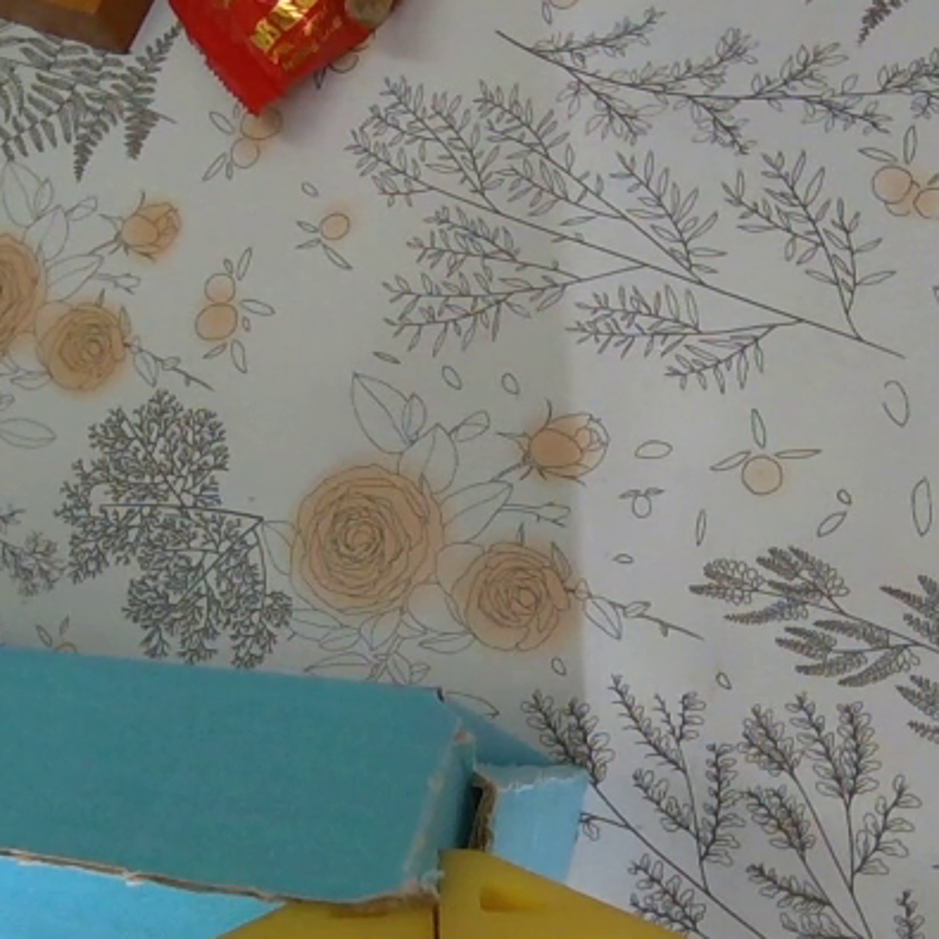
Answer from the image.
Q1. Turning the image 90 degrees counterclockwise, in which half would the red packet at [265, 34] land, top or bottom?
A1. bottom

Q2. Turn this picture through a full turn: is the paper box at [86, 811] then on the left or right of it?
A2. left

